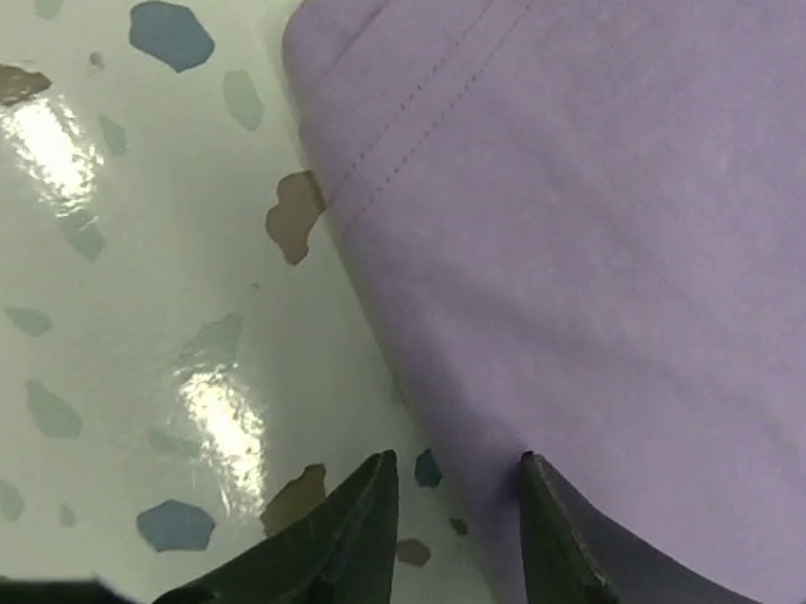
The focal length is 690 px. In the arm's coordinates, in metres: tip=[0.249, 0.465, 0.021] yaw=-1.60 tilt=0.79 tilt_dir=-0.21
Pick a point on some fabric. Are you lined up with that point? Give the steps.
Fabric: pixel (671, 209)
Spot straight below the gripper: (451, 466)
Error right in the picture ≈ 0.049 m
Error up in the picture ≈ 0.056 m
Picture right, in the arm's axes = (cos(yaw), sin(yaw)) = (cos(-1.60), sin(-1.60)) = (-0.029, -1.000)
Picture up, in the arm's axes = (-sin(yaw), cos(yaw)) = (1.000, -0.029)
Move = error right × picture right + error up × picture up = 0.049 × (-0.029, -1.000) + 0.056 × (1.000, -0.029) = (0.055, -0.051) m
New position = tip + move = (0.249, 0.465) + (0.055, -0.051) = (0.304, 0.414) m
Length of the move = √(0.055² + (-0.051)²) = 0.075 m
Lined up (within 0.02 m)? 0.075 ≥ 0.02, so no
